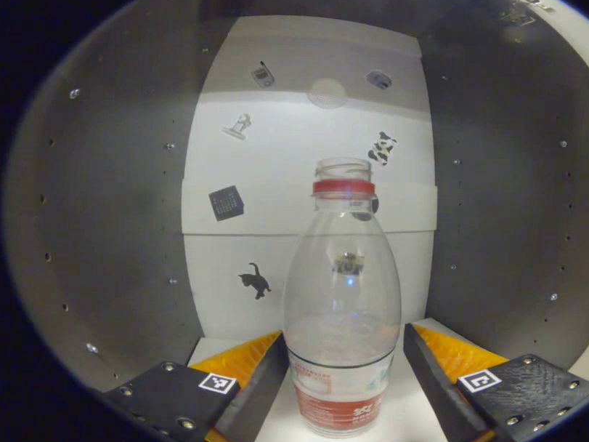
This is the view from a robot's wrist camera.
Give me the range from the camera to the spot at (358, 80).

about 0.294 metres

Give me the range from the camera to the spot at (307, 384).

about 0.105 metres

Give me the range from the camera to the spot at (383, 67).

about 0.293 metres

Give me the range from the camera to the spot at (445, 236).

about 0.285 metres

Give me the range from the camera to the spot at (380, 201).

about 0.300 metres

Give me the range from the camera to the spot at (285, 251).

about 0.297 metres

